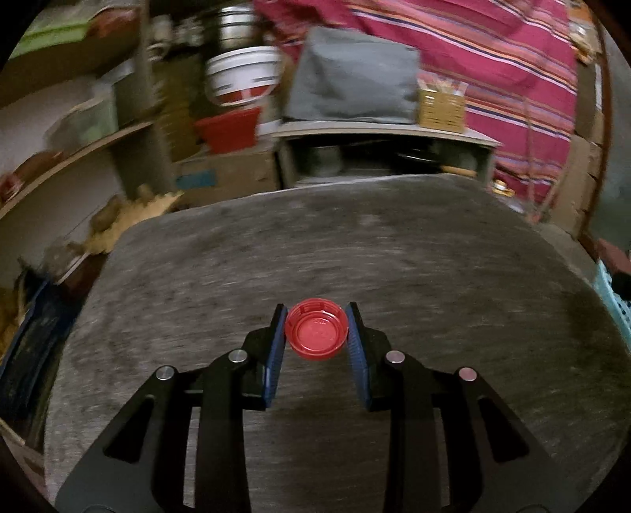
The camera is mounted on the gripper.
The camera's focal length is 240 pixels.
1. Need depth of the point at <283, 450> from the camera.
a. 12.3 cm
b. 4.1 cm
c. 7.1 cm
a. 12.3 cm
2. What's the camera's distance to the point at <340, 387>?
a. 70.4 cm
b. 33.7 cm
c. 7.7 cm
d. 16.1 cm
d. 16.1 cm
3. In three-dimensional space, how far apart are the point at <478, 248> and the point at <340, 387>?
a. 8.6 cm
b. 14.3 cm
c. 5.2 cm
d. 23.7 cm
d. 23.7 cm
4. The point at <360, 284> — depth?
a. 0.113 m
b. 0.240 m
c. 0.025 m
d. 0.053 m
b. 0.240 m
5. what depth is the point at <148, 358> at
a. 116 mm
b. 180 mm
b. 180 mm
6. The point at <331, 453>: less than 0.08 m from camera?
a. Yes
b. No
b. No
